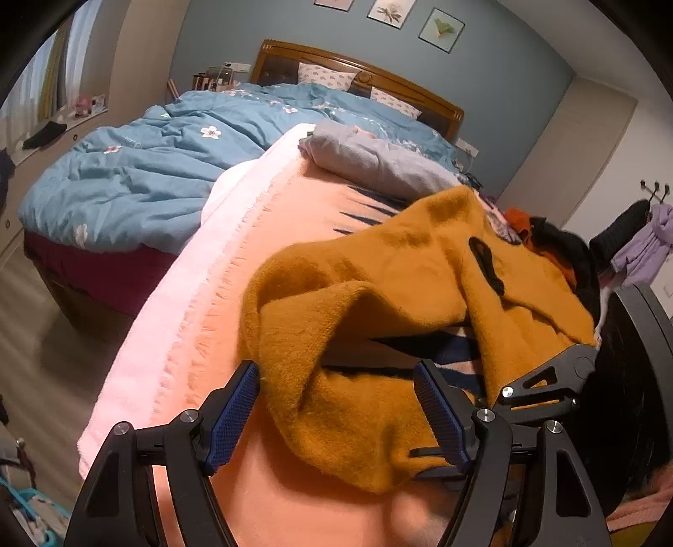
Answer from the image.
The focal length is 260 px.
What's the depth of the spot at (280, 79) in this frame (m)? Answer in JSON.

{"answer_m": 1.519}

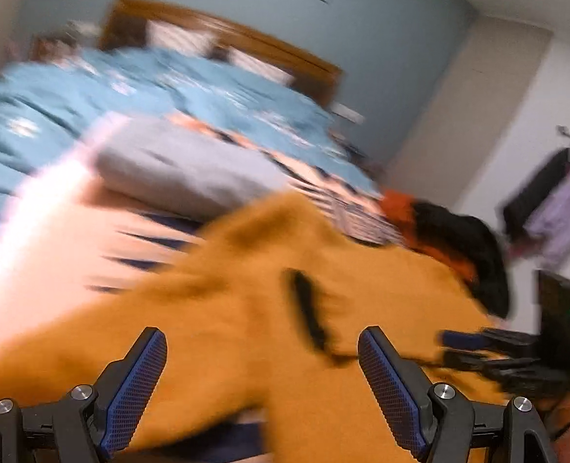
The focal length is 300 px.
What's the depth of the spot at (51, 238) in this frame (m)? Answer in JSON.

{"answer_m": 0.218}

